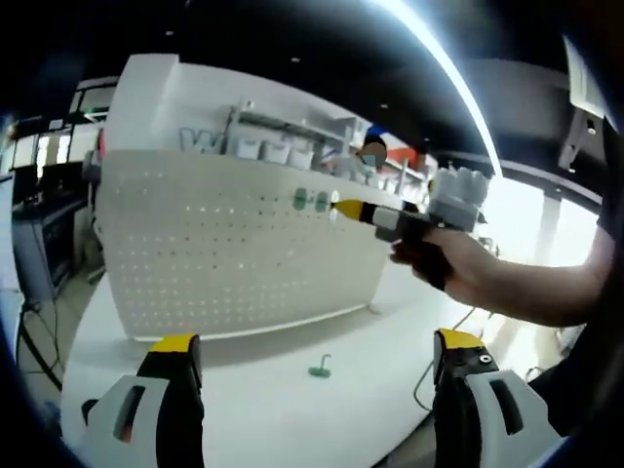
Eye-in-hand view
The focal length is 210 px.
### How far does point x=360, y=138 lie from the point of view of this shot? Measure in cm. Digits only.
279.4

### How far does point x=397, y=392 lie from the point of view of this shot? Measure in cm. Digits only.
31.4

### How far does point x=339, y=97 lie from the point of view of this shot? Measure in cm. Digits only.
270.4

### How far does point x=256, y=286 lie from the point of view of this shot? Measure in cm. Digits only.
39.9

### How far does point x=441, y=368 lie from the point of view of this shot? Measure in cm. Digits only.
6.7

